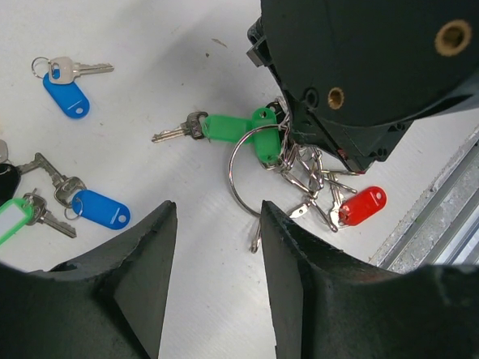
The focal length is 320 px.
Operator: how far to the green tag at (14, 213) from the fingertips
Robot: 19.3 cm.
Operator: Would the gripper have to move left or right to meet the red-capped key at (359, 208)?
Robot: Right.
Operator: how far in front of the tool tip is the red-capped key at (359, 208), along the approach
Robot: 7.2 cm.
